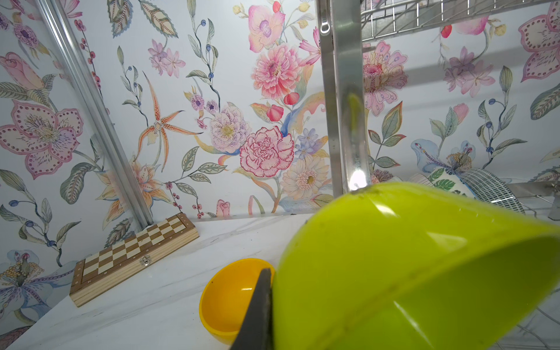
[INFO] the surface at (103, 120) → the leaf-printed bowl @ (445, 181) length: 793mm
[INFO] the leaf-printed bowl @ (445, 181) distance to camera: 291mm
[INFO] the surface at (235, 174) distance from lens: 574mm
[INFO] range to the surface at (222, 295): 302mm
[INFO] the surface at (113, 51) z distance from camera: 503mm
[INFO] the surface at (74, 123) z distance from camera: 505mm
